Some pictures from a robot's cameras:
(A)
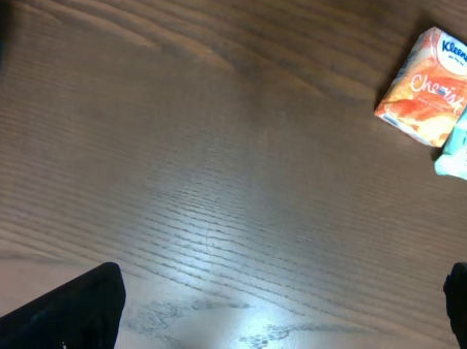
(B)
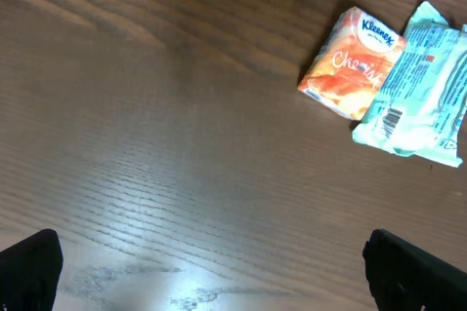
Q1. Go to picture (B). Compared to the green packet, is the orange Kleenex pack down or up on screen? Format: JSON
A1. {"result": "up"}

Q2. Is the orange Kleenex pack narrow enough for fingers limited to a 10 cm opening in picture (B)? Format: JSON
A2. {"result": true}

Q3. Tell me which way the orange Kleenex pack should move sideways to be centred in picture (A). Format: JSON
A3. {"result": "left"}

